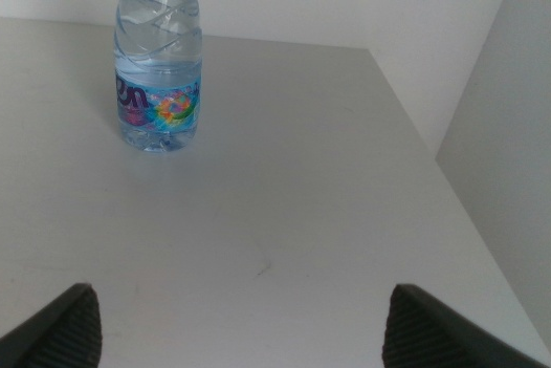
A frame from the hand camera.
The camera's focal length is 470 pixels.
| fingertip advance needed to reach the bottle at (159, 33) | 23.9 cm |
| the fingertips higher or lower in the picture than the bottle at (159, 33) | lower |
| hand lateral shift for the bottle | left 4.9 cm |
